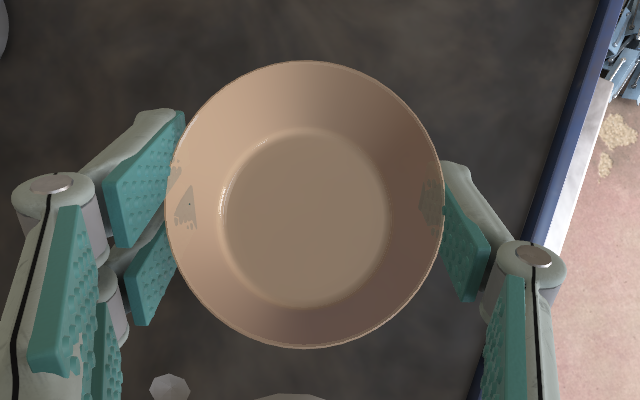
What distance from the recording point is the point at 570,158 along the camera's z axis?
0.23 m

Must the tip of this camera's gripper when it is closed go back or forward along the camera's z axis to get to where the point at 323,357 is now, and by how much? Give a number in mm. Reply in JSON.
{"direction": "forward", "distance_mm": 93}

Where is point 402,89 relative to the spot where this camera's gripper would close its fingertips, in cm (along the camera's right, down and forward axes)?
(5.2, -6.4, 11.4)

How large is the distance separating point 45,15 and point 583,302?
1371mm

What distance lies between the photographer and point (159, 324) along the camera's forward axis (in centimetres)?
22.5

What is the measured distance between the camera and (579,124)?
0.780ft

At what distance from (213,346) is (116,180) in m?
0.16

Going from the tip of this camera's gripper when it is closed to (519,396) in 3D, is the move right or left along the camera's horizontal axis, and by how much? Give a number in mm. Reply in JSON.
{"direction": "right", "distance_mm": 35}

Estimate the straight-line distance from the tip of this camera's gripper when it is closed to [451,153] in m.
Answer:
0.14

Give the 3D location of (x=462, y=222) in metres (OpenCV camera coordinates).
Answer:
(0.037, 0.006, 0.110)

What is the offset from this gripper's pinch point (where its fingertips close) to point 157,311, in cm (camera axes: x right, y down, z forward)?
(-8.2, 5.9, 9.3)

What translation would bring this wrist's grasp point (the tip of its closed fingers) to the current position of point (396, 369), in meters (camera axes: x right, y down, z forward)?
(0.045, 0.091, 0.094)

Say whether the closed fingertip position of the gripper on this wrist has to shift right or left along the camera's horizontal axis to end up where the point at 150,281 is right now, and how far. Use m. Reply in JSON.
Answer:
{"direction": "left", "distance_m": 0.041}

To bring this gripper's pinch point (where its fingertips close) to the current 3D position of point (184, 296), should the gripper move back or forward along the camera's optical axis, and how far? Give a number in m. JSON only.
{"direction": "forward", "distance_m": 0.095}

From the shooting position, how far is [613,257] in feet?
4.00

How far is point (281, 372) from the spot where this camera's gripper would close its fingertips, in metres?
0.13

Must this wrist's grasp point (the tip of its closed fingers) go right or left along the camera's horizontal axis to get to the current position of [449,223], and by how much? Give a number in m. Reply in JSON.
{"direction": "right", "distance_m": 0.040}

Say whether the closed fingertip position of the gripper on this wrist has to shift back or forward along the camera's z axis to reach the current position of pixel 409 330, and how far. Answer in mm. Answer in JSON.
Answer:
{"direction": "forward", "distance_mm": 97}

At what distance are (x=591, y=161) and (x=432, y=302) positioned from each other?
50.00 inches

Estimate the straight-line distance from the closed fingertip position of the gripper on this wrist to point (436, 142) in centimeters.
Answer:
13.6
